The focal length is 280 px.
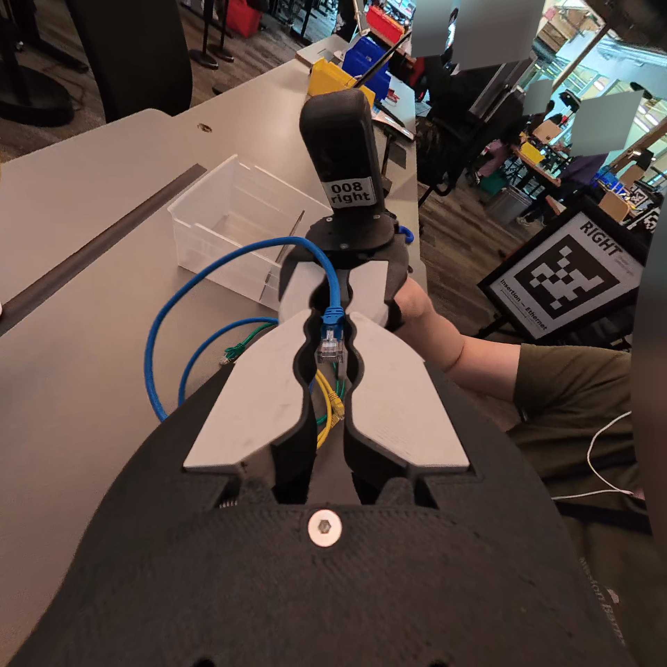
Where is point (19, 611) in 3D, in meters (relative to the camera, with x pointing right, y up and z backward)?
(-0.233, -0.207, -0.208)

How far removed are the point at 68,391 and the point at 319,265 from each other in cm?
29.7

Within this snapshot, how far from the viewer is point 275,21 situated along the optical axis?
437.1cm

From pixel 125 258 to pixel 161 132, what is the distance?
377 millimetres

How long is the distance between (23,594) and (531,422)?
23.74 inches

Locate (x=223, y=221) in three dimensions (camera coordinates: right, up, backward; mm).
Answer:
(-208, 212, -529)

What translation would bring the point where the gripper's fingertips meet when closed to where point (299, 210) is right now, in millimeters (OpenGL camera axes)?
(-64, 226, -388)

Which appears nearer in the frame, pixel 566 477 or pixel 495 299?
pixel 566 477

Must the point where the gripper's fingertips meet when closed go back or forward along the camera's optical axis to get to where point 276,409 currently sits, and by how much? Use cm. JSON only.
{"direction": "back", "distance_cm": 6.6}

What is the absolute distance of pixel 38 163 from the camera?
41.9 centimetres

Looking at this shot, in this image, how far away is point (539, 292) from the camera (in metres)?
0.740

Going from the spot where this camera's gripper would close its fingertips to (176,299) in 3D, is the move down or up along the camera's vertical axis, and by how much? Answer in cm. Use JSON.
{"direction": "up", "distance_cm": 2.0}

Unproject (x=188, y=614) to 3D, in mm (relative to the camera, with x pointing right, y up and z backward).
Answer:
(-21, -41, -41)

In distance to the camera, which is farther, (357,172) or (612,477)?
(612,477)

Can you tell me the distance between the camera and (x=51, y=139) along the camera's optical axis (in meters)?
1.345

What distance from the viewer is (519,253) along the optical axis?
0.749m

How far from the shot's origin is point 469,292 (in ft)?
7.911

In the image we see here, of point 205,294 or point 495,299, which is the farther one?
point 495,299

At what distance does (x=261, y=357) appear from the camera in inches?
3.81

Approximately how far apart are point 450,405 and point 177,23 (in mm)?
1296

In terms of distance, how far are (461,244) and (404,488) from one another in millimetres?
3285

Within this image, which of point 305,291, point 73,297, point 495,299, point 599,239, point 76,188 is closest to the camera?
point 305,291

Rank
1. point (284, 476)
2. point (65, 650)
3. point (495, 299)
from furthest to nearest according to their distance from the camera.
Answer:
point (495, 299) > point (284, 476) > point (65, 650)

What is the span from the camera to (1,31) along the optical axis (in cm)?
115.7

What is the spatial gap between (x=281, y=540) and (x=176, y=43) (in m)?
1.284

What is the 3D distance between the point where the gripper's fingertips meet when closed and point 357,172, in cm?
12.2

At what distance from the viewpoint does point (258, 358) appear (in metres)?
0.096
